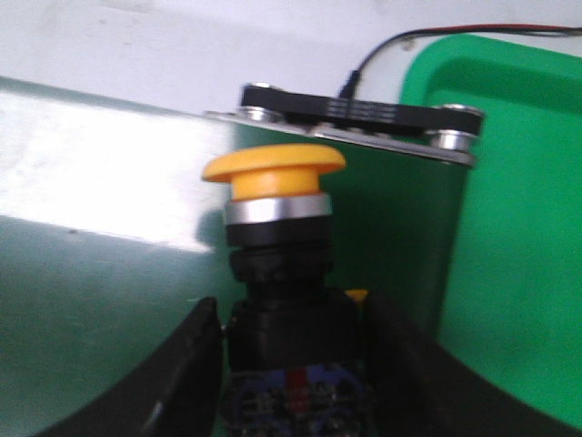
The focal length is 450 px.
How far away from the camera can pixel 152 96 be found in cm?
26.4

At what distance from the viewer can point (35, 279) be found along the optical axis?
0.618 ft

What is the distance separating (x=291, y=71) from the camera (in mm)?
275

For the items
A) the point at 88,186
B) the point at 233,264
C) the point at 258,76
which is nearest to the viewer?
the point at 233,264

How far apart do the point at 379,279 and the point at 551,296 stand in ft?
0.48

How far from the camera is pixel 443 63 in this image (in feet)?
0.83

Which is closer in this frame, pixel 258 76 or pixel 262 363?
pixel 262 363

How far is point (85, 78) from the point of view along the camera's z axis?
26.1 cm

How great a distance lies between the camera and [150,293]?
7.59 inches

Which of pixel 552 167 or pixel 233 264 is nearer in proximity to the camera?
pixel 233 264

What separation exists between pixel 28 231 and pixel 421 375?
0.17 metres

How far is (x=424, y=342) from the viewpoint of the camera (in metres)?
0.09

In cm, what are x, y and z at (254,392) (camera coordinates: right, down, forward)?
(-0.7, 4.0, 9.8)

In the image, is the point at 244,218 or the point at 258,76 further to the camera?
the point at 258,76

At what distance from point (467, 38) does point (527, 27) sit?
6.7cm

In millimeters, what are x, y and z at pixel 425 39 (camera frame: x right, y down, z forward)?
(86, -106, 284)

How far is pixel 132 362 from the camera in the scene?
190 mm

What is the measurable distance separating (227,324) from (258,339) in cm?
1.2

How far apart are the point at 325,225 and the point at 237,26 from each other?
0.670 feet

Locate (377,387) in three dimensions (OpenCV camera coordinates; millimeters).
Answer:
(20, 41, 102)

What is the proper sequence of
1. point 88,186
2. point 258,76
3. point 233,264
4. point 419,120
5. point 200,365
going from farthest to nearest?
point 258,76
point 419,120
point 88,186
point 233,264
point 200,365

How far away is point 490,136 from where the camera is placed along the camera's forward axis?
0.28m
